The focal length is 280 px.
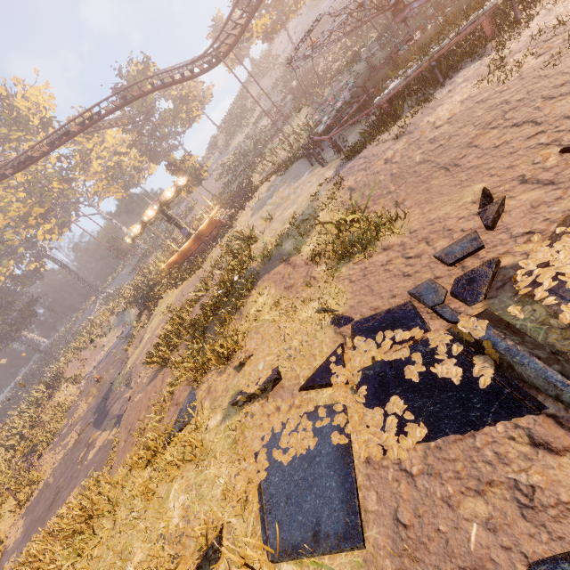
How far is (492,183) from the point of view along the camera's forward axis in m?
4.85

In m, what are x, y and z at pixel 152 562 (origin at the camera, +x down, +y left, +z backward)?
(4.18, 1.99, -4.30)

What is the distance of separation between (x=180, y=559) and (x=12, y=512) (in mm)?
16179

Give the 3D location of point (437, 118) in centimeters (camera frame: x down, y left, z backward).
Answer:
(-429, -393, -732)

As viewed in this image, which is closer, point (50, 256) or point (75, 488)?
point (75, 488)

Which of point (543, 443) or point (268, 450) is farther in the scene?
point (268, 450)

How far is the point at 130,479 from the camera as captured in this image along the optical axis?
6066 millimetres

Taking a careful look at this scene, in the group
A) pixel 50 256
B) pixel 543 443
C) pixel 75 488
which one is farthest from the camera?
pixel 50 256

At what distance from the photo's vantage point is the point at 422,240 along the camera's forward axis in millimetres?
5148

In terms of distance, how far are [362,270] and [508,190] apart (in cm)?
266

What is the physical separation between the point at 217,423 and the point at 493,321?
16.0 feet

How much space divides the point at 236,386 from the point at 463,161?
21.5ft

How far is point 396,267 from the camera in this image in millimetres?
5172

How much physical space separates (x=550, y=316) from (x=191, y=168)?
4037 cm

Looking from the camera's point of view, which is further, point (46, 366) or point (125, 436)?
point (46, 366)

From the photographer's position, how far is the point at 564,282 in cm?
288

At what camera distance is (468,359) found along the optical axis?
3.11m

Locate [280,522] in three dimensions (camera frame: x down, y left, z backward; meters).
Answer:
(2.93, 0.05, -3.51)

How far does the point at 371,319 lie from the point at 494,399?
1981mm

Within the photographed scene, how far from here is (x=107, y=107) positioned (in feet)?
81.6

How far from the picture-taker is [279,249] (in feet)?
31.8

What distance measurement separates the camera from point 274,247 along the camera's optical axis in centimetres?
1019

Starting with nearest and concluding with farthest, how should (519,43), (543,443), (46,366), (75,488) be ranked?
(543,443) → (519,43) → (75,488) → (46,366)
